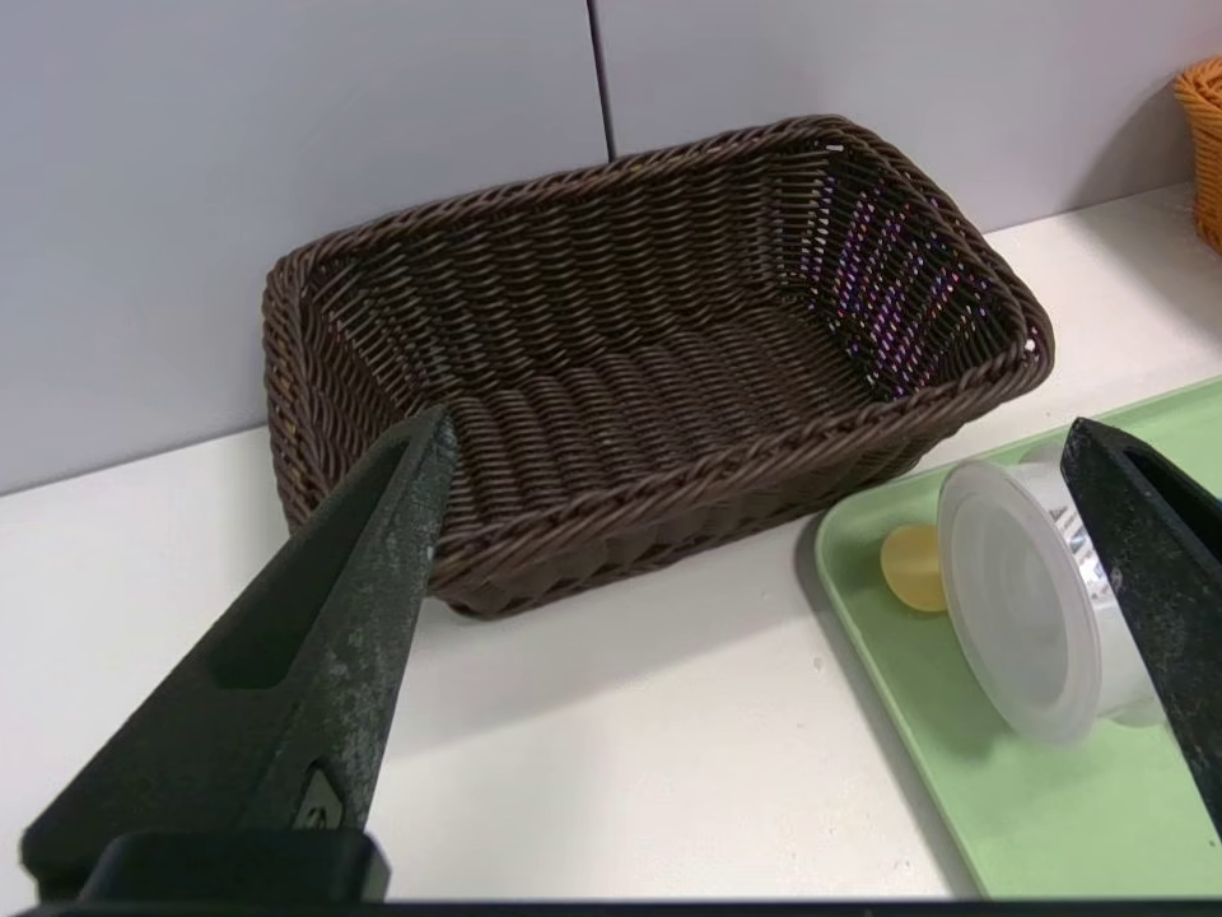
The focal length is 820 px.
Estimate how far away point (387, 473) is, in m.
0.103
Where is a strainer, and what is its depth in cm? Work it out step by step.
Location: (1013, 610)
Edges: (977, 461), (1084, 736)
Apparent size = sqrt((1084 - 977)^2 + (736 - 461)^2) = 295 px
True size: about 9.7 cm
Distance from the camera = focal length * true size / apparent size = 820 * 9.7 / 295 = 27.0 cm
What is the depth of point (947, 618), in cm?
35.0
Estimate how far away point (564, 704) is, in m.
0.340
